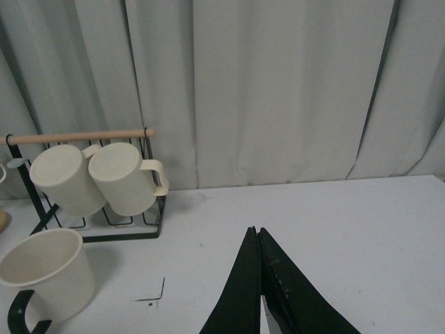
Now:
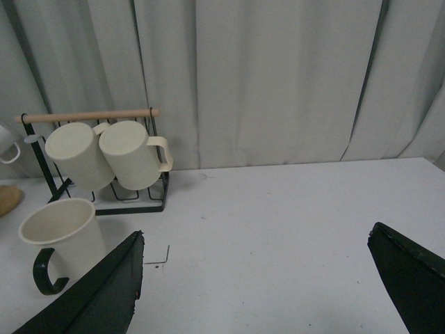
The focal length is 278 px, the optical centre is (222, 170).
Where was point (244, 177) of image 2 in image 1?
[245, 197]
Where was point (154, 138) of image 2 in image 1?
[148, 161]
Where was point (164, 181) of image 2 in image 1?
[160, 204]
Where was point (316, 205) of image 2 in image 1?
[323, 230]
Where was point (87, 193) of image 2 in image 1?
[76, 218]
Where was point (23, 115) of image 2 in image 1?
[8, 136]
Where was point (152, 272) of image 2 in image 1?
[145, 311]
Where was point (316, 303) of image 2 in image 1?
out of view
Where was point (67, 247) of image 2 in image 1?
[49, 287]
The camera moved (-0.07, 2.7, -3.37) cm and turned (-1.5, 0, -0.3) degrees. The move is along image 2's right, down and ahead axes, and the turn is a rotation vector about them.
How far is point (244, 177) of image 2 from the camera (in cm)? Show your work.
In image 1: (245, 197)
Lens distortion: small
Corrected for the turn = (245, 197) rotated by (1.5, 0, 0.3) degrees = (245, 190)
Disparity in y = 190 - 177 = 13 px
Pixels from centre = 190 - 170 = 20 px
Depth = (focal length * move down - pixels from centre * move ahead) / disparity = (278 * 2.7 - 20 * (-3.37)) / 13 = (750.6 - (-67.4)) / 13 = 818 / 13 = 62.9 cm
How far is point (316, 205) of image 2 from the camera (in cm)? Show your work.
In image 1: (323, 230)
Lens distortion: small
Corrected for the turn = (323, 230) rotated by (1.5, 0, 0.3) degrees = (322, 223)
Disparity in y = 223 - 205 = 18 px
Pixels from centre = 223 - 170 = 53 px
Depth = (focal length * move down - pixels from centre * move ahead) / disparity = (278 * 2.7 - 53 * (-3.37)) / 18 = (750.6 - (-178.61)) / 18 = 929.21 / 18 = 51.6 cm
